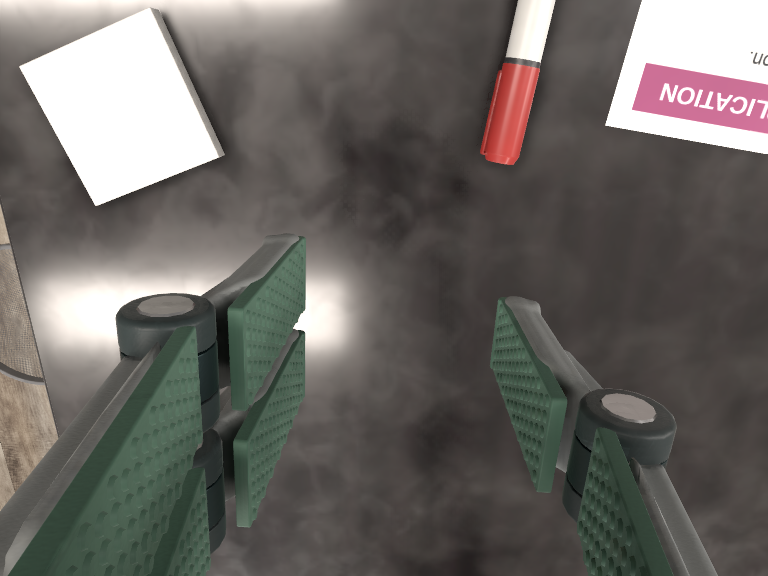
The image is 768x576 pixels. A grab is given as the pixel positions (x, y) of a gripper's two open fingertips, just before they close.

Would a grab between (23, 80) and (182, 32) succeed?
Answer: Yes

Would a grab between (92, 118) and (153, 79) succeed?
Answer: No

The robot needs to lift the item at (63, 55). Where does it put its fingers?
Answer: [[56, 142], [204, 79]]

